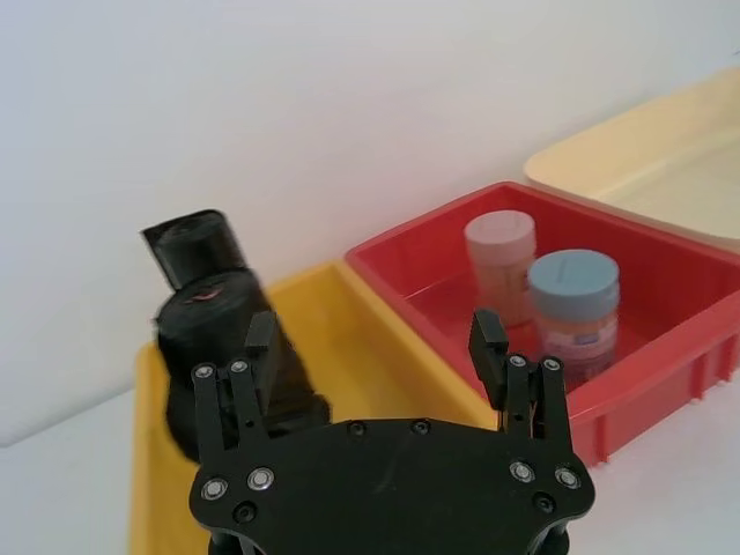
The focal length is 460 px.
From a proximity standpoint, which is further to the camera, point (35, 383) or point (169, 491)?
point (35, 383)

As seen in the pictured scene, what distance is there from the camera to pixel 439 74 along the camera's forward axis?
1.521 ft

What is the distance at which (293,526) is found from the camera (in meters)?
0.093

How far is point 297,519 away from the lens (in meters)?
0.094

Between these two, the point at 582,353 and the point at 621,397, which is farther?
the point at 582,353

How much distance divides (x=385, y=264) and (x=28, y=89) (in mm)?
302

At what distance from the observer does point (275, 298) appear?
38.9 centimetres

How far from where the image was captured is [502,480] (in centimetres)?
10.3

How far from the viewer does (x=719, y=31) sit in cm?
63.2

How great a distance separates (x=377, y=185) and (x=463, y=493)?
0.393 m

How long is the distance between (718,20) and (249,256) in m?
0.710

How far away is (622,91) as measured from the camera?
59.2cm

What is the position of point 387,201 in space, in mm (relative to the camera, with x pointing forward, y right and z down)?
(477, 20, -81)

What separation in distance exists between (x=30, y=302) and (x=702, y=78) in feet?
2.835

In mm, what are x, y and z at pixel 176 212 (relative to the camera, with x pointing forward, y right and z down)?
(383, -163, -57)

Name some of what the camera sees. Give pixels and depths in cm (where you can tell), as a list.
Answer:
- garbage bag [185, 341]
- yellow bin [148, 463]: 27.1 cm

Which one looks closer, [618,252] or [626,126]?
[618,252]

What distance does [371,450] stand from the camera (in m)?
0.110
